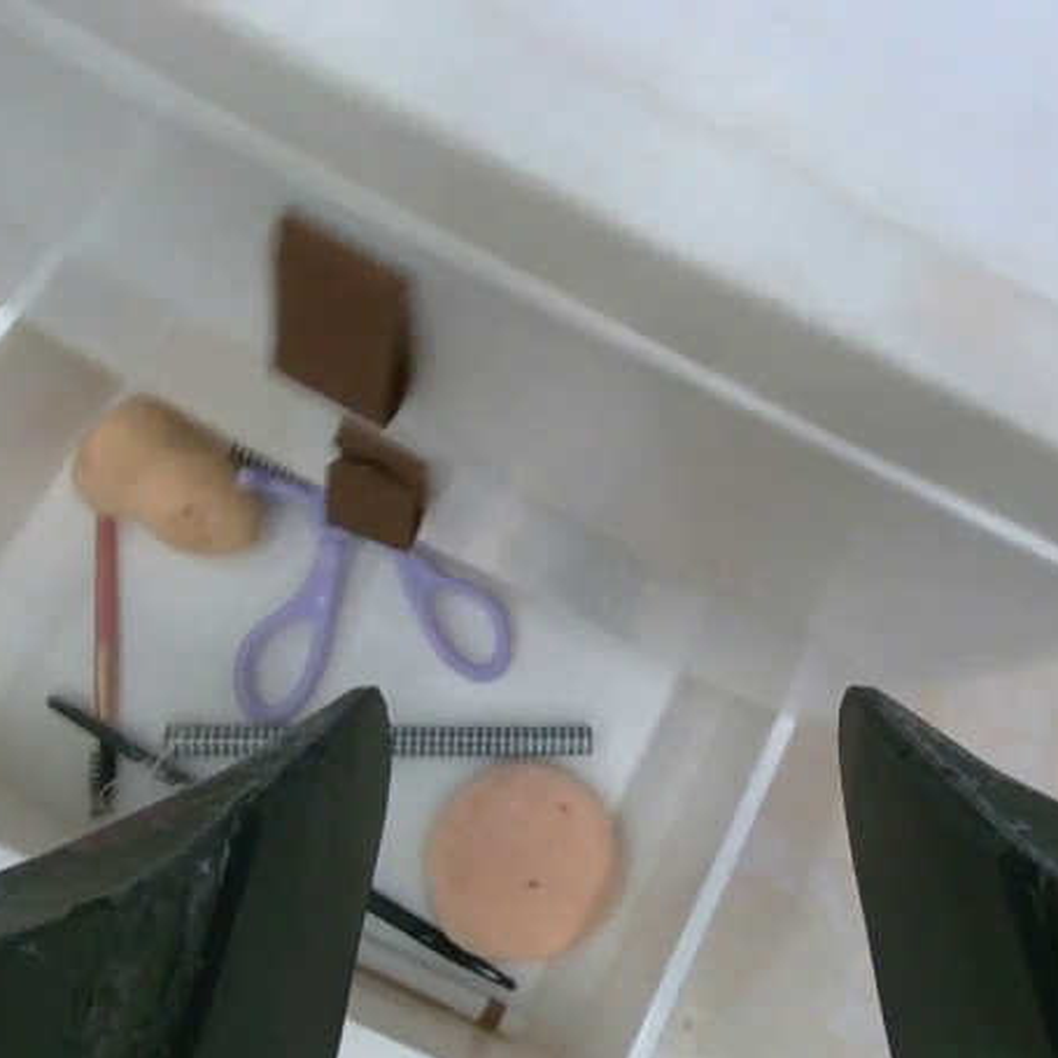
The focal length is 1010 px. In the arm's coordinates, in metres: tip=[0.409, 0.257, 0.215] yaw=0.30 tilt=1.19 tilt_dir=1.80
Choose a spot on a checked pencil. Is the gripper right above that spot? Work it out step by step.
Checked pencil: pixel (422, 739)
Going straight down, the gripper lands at: (523, 803)
Error right in the image ≈ -0.032 m
Error up in the image ≈ 0.019 m
Image right, in the arm's axes = (cos(yaw), sin(yaw)) = (cos(0.30), sin(0.30)) = (0.955, 0.296)
Image up, in the arm's axes = (-sin(yaw), cos(yaw)) = (-0.296, 0.955)
Move = error right × image right + error up × image up = -0.032 × (0.955, 0.296) + 0.019 × (-0.296, 0.955) = (-0.036, 0.009) m
Goal = tip + move = (0.409, 0.257) + (-0.036, 0.009) = (0.373, 0.266) m
Distance to move = √((-0.036)² + 0.009²) = 0.037 m
Lined up (within 0.02 m)? 0.037 ≥ 0.02, so no
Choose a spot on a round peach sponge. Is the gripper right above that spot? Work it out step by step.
Round peach sponge: pixel (520, 858)
Going straight down, the gripper lands at: (523, 803)
Error right in the image ≈ 0.000 m
Error up in the image ≈ -0.017 m
Image right, in the arm's axes = (cos(yaw), sin(yaw)) = (cos(0.30), sin(0.30)) = (0.955, 0.296)
Image up, in the arm's axes = (-sin(yaw), cos(yaw)) = (-0.296, 0.955)
Move = error right × image right + error up × image up = 0.000 × (0.955, 0.296) + (-0.017) × (-0.296, 0.955) = (0.005, -0.016) m
Goal = tip + move = (0.409, 0.257) + (0.005, -0.016) = (0.414, 0.241) m
Distance to move = √(0.005² + (-0.016)²) = 0.017 m
Lined up (within 0.02 m)? 0.017 < 0.02, so yes
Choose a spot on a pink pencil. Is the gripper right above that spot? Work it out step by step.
Pink pencil: pixel (106, 618)
Going straight down, the gripper lands at: (523, 803)
Error right in the image ≈ -0.131 m
Error up in the image ≈ 0.053 m
Image right, in the arm's axes = (cos(yaw), sin(yaw)) = (cos(0.30), sin(0.30)) = (0.955, 0.296)
Image up, in the arm's axes = (-sin(yaw), cos(yaw)) = (-0.296, 0.955)
Move = error right × image right + error up × image up = -0.131 × (0.955, 0.296) + 0.053 × (-0.296, 0.955) = (-0.141, 0.012) m
Goal = tip + move = (0.409, 0.257) + (-0.141, 0.012) = (0.268, 0.269) m
Distance to move = √((-0.141)² + 0.012²) = 0.142 m
Lined up (within 0.02 m)? 0.142 ≥ 0.02, so no
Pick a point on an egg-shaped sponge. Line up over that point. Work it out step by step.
Egg-shaped sponge: pixel (161, 474)
Going straight down, the gripper lands at: (523, 803)
Error right in the image ≈ -0.111 m
Error up in the image ≈ 0.089 m
Image right, in the arm's axes = (cos(yaw), sin(yaw)) = (cos(0.30), sin(0.30)) = (0.955, 0.296)
Image up, in the arm's axes = (-sin(yaw), cos(yaw)) = (-0.296, 0.955)
Move = error right × image right + error up × image up = -0.111 × (0.955, 0.296) + 0.089 × (-0.296, 0.955) = (-0.132, 0.052) m
Goal = tip + move = (0.409, 0.257) + (-0.132, 0.052) = (0.277, 0.309) m
Distance to move = √((-0.132)² + 0.052²) = 0.142 m
Lined up to begin with (within 0.02 m)? 0.142 ≥ 0.02, so no
